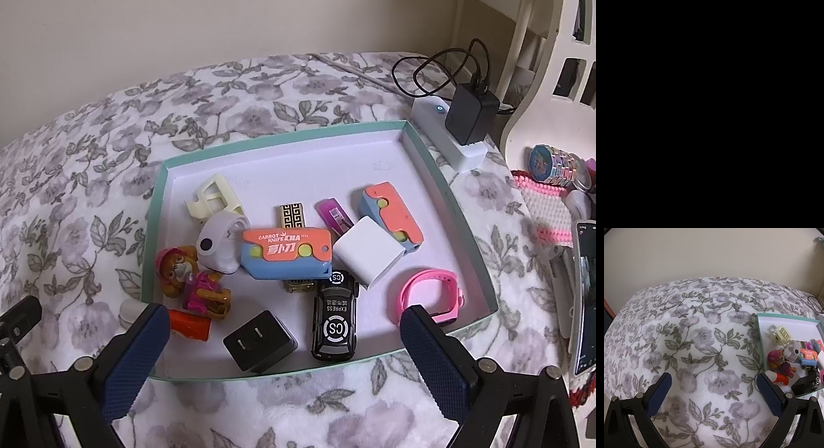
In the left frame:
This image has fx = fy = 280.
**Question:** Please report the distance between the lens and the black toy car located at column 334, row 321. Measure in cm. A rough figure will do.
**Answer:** About 18 cm from the camera.

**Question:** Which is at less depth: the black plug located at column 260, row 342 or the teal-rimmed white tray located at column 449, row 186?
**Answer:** The black plug is closest.

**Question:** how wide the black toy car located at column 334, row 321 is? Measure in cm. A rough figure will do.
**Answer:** I'd estimate 3 cm.

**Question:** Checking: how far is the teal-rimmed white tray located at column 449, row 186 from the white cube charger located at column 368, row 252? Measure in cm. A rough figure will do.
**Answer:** Roughly 12 cm in a straight line.

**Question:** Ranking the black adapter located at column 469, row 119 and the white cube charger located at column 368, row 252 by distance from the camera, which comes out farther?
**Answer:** The black adapter sits farther back.

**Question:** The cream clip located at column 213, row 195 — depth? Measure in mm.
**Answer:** It's 258 mm away.

